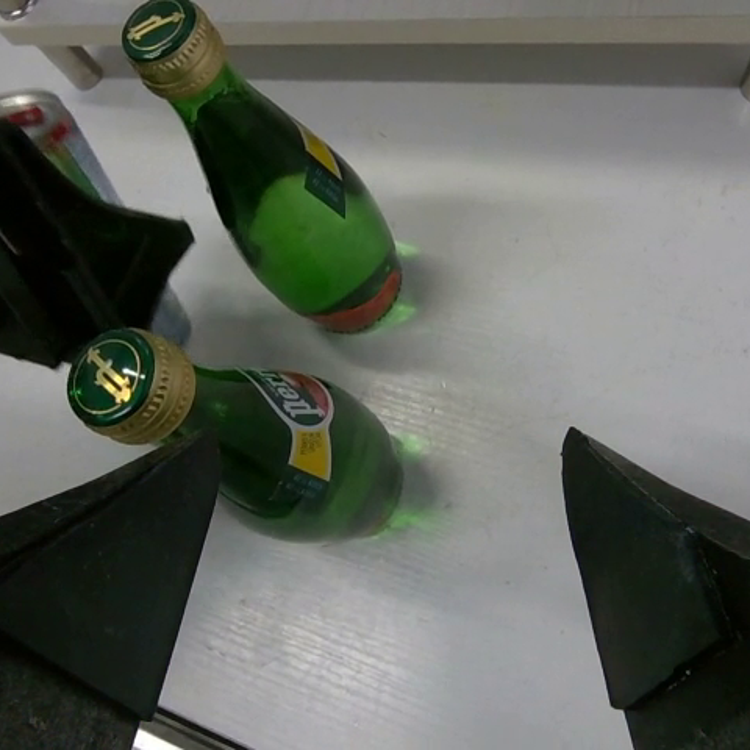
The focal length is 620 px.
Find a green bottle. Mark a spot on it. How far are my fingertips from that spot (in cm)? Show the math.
Where the fingertips would meet: at (387, 448), depth ≈ 14.9 cm
Green bottle: at (305, 222), depth ≈ 24.4 cm
Ahead = object depth - fingertip depth = 24.4 - 14.9 = 9.5 cm
Right of the fingertips ≈ -3.6 cm
Down from the fingertips ≈ -7.8 cm
Total distance = sqrt(ahead^2 + right^2 + down^2) = sqrt(9.5^2 + (-3.6)^2 + (-7.8)^2) = 12.8 cm
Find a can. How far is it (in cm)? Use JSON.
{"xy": [38, 110], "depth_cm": 23.7}
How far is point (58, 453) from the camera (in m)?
0.366
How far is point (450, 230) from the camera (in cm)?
34.8
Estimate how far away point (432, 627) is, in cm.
28.9
